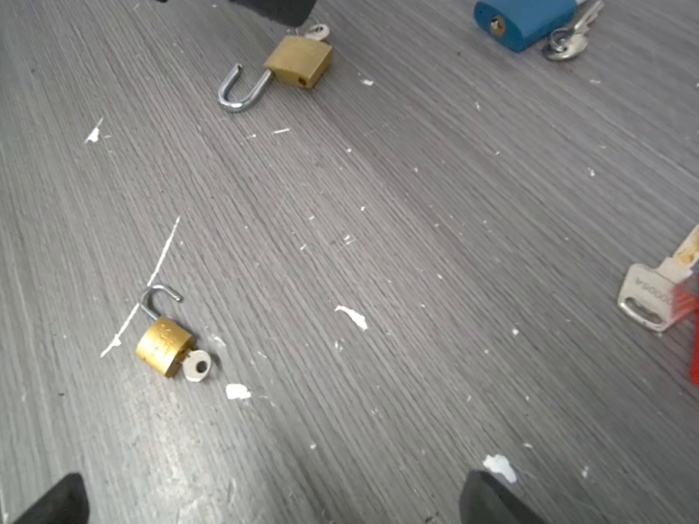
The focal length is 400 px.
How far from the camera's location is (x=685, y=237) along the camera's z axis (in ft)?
0.634

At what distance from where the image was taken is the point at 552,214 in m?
0.200

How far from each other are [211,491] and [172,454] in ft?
0.075

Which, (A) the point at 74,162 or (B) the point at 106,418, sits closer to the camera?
(B) the point at 106,418

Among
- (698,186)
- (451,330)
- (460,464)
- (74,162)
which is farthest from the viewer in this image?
(74,162)

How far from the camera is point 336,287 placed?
188 millimetres

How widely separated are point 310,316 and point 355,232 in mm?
46

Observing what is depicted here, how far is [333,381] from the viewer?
6.72 inches

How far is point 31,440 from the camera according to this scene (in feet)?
0.531

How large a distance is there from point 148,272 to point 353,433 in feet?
0.418

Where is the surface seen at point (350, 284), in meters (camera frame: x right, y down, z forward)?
(-0.001, 0.010, 0.189)

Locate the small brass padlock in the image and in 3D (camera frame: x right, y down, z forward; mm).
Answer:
(165, 347), at (-84, 37, 168)

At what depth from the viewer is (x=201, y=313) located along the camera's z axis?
0.608 feet

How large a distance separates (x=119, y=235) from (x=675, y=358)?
0.843 feet

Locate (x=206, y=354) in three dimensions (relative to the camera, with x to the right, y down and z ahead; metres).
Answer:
(-0.066, 0.040, 0.171)

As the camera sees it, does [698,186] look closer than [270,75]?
Yes

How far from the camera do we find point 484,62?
240 millimetres

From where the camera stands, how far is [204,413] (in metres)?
0.166
